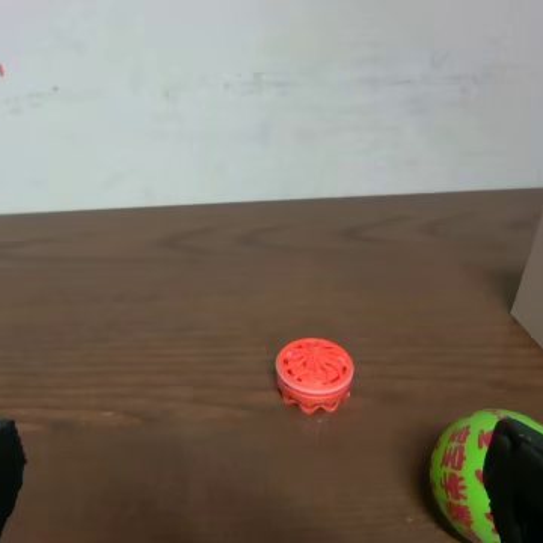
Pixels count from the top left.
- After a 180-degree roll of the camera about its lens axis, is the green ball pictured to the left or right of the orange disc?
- left
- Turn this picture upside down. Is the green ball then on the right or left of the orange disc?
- left
